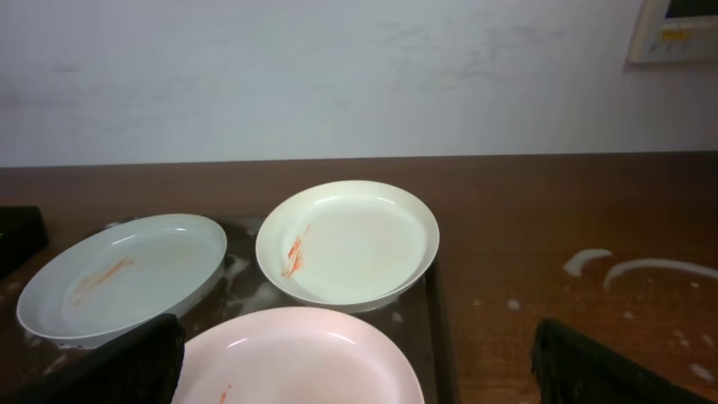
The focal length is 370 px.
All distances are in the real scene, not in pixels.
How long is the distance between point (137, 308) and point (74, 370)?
319 millimetres

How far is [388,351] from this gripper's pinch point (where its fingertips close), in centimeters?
17.4

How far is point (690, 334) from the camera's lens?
0.28m

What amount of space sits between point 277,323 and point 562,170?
471 mm

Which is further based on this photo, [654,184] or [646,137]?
[646,137]

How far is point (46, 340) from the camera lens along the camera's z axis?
311mm

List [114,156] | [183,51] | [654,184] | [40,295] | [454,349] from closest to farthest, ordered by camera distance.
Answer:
[454,349]
[40,295]
[654,184]
[183,51]
[114,156]

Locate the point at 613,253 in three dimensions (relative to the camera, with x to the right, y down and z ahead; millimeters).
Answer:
(265, 54, 371)

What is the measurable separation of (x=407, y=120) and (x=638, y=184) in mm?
334

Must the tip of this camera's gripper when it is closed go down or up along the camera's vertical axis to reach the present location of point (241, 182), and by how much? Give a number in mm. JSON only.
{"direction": "up", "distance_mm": 64}

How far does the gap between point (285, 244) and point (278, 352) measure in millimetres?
129

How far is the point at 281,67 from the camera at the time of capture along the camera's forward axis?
21.95 inches

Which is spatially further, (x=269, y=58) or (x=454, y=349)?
(x=269, y=58)

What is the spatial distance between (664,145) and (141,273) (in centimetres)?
75.9

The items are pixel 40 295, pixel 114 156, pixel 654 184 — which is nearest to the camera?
pixel 40 295

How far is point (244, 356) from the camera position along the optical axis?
272 millimetres

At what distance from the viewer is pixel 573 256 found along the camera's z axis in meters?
0.37

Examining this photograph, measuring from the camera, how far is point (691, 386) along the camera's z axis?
0.24m

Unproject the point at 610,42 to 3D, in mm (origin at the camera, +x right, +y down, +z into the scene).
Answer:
(359, -223, 507)

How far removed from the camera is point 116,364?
0.07m

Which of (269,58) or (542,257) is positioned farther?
(269,58)

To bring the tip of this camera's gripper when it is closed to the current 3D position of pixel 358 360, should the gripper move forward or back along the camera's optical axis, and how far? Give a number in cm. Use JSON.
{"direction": "forward", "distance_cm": 16.6}

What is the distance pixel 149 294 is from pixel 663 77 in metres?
0.72

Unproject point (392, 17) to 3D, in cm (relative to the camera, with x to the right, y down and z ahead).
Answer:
(5.1, -25.9, 51.2)

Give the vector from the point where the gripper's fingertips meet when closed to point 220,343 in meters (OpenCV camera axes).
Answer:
(-0.101, 0.073, 0.177)

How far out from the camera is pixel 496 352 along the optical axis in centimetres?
27.6

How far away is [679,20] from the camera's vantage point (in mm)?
486
